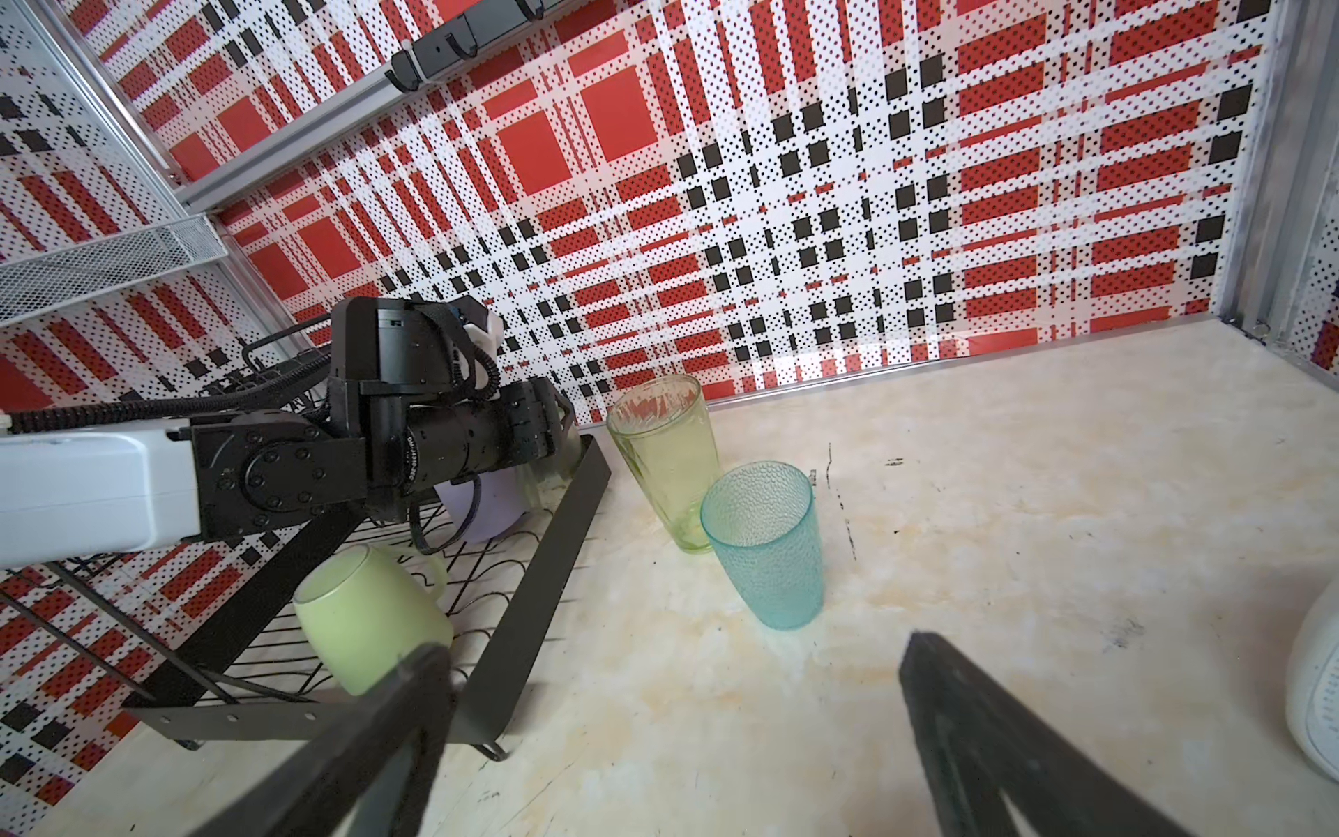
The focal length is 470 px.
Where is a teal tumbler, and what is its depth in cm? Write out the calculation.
Position in the image: (788, 585)
Edge pixels: (716, 554), (819, 539)
Size in the image = sqrt((819 - 716)**2 + (554 - 539)**2) = 104 px
True size ~ 6.8 cm
Distance = focal length * true size / size in the image = 470 * 6.8 / 104 = 30.7 cm
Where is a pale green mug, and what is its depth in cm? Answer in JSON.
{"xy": [369, 614], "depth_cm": 35.8}
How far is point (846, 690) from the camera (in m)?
0.304
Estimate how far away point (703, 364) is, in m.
0.682
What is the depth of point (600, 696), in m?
0.357
